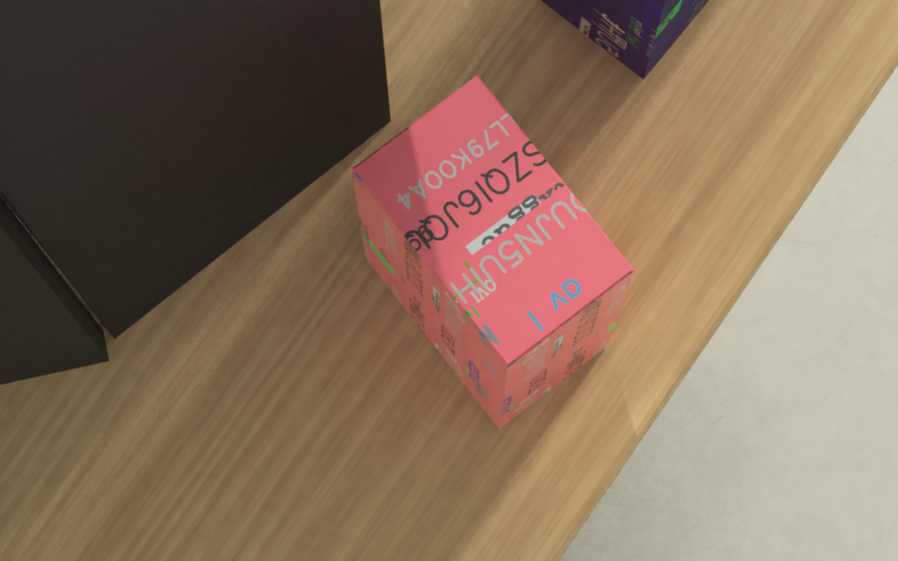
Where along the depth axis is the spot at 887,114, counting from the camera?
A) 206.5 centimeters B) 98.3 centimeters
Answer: A) 206.5 centimeters
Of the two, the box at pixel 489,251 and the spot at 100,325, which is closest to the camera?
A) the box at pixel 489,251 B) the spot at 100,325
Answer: A) the box at pixel 489,251
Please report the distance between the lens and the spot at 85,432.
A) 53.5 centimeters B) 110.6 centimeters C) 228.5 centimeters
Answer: B) 110.6 centimeters
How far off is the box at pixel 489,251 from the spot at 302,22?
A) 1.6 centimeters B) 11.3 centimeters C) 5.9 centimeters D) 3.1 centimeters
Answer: B) 11.3 centimeters
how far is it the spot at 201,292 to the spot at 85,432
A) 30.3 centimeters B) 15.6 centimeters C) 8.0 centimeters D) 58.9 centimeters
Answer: C) 8.0 centimeters
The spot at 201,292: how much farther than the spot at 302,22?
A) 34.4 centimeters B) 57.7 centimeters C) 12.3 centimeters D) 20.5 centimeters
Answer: D) 20.5 centimeters
